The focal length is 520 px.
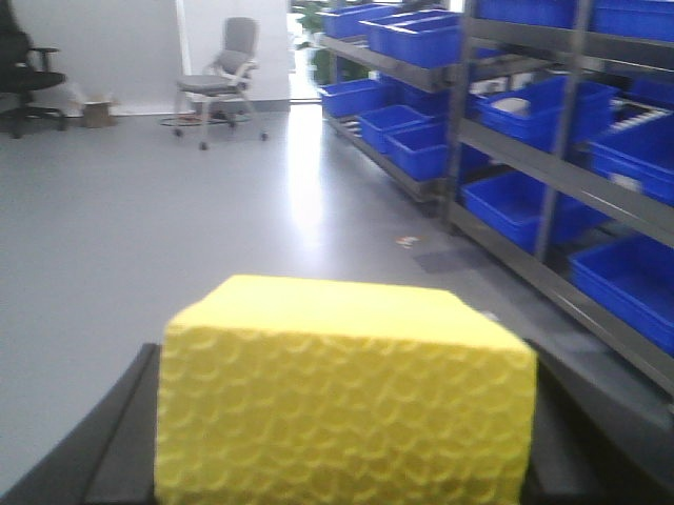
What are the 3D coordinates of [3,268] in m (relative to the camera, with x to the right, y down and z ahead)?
(-1.394, 0.146, 2.195)

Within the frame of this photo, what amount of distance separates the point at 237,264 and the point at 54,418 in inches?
38.27

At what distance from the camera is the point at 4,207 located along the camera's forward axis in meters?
2.76

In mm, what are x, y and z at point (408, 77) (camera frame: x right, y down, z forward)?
(352, -774, 2568)

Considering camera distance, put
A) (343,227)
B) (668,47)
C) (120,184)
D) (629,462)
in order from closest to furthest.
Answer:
(629,462), (668,47), (343,227), (120,184)

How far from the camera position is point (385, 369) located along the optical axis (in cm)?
7.3

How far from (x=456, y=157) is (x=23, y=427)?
190.9 cm

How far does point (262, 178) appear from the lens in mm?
3281

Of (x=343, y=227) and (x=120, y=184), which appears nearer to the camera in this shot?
(x=343, y=227)

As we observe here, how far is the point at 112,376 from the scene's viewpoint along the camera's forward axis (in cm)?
165.3

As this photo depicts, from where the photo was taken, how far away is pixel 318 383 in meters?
0.07

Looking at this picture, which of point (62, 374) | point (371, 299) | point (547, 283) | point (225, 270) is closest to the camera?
point (371, 299)

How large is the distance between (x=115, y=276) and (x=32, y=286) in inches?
12.06

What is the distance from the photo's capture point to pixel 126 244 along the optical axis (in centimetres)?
243.7

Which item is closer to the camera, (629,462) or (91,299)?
(629,462)

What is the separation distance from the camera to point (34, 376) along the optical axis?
5.341 ft

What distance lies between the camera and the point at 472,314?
92mm

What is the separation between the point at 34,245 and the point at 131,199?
62.7 centimetres

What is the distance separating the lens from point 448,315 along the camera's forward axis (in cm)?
8.7

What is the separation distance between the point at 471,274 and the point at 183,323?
223.3 cm

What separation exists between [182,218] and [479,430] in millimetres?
2768

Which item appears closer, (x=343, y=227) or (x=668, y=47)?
(x=668, y=47)

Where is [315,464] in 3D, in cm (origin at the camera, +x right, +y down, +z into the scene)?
(-0.3, 3.3, 7.5)
